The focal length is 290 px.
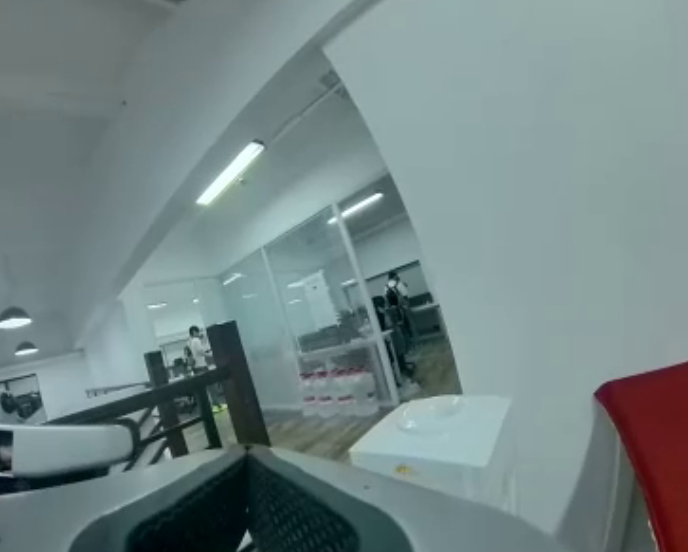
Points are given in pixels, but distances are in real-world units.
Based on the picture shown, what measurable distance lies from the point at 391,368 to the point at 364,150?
2401 millimetres

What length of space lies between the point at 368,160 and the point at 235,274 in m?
2.650

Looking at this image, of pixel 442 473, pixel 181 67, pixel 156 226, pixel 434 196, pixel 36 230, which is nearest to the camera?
pixel 442 473

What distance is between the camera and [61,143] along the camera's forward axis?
1.918 m

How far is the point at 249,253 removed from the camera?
13.602ft

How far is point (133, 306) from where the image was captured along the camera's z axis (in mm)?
3279

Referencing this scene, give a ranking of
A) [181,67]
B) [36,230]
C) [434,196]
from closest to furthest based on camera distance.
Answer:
[434,196]
[181,67]
[36,230]

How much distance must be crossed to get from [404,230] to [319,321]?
339.4 cm

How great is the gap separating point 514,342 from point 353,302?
104.43 inches

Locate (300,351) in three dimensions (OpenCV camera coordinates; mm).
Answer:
(-572, 1047, 3845)

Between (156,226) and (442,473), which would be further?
(156,226)

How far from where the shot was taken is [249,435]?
4.795 ft

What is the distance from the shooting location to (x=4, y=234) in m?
2.149

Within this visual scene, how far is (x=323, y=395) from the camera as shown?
3329 millimetres

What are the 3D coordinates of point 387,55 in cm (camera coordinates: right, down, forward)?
(19.2, -75.0, 90.9)

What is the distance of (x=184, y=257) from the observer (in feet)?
14.098

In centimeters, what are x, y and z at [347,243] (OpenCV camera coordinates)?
(4.8, -36.7, 335.3)

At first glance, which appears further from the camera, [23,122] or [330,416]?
[330,416]

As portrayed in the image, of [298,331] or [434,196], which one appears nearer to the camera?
[434,196]

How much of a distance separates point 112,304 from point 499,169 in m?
4.329

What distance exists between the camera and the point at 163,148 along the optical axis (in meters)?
1.552

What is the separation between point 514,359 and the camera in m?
0.797

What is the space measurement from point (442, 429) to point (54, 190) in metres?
4.339
